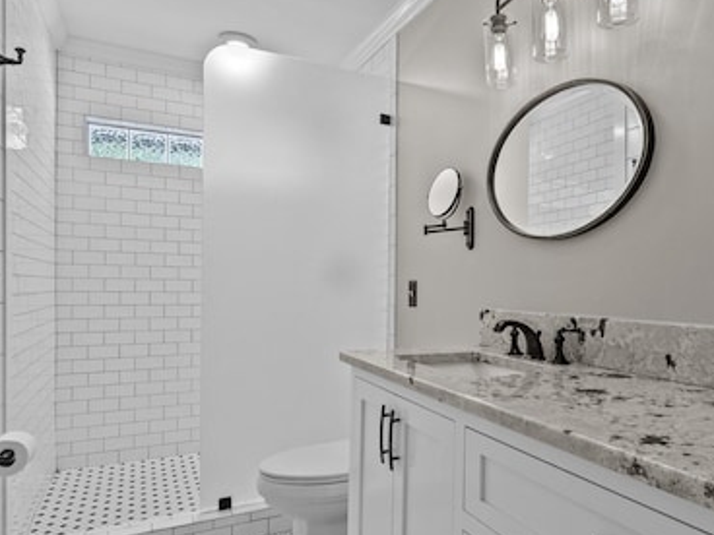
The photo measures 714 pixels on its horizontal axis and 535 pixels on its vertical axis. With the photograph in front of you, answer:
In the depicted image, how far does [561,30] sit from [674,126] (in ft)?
1.47

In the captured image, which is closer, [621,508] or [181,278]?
[621,508]

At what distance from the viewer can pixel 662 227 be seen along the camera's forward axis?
130 cm

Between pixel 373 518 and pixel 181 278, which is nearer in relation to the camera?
pixel 373 518

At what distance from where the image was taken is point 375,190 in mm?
2841

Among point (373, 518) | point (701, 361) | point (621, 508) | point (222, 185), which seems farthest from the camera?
point (222, 185)

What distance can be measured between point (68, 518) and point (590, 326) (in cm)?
250

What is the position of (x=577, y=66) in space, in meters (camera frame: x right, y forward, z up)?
(0.68, 1.62, 0.61)

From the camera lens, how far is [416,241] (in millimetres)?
2582

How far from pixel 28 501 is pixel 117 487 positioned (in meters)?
0.55

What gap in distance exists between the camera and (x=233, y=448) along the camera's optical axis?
2.57 metres

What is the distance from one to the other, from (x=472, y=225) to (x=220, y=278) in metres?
1.16

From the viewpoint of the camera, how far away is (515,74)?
183 cm

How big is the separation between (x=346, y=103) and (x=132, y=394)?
7.02ft

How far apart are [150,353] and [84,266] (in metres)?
0.62

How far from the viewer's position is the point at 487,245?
2043mm

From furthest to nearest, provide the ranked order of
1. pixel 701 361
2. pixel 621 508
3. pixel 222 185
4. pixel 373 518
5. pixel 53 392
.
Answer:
pixel 53 392
pixel 222 185
pixel 373 518
pixel 701 361
pixel 621 508

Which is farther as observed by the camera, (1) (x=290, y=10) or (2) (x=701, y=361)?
(1) (x=290, y=10)

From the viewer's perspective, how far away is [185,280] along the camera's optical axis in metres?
3.63

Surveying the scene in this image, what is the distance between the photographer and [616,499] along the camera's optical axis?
70 cm

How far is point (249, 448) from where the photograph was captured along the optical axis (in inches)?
102

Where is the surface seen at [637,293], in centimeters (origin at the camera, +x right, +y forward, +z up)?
(75, 137, -7)

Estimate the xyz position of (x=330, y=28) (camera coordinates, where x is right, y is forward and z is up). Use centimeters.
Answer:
(-11, 300, 125)
